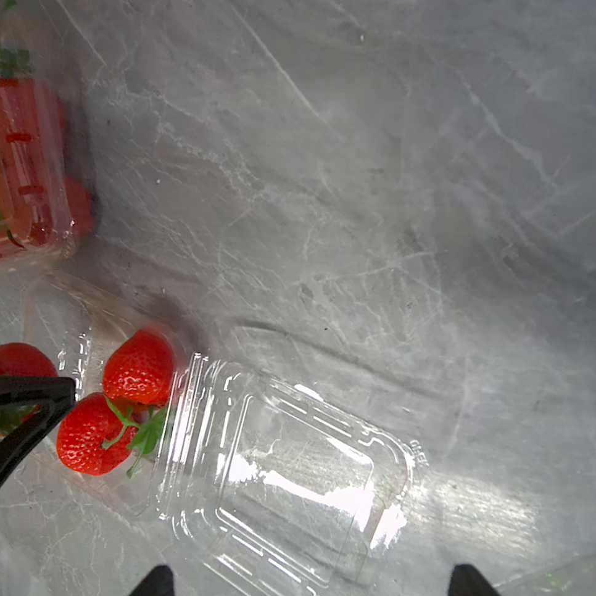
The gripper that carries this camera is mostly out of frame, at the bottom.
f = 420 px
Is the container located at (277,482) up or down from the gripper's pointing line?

Down.

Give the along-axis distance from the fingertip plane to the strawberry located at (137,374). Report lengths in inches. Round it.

4 inches.

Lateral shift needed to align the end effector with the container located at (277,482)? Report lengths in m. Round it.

Left: 0.02 metres.

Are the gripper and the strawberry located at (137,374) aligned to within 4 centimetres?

No.

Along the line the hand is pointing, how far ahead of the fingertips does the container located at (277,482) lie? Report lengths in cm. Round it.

10 centimetres.

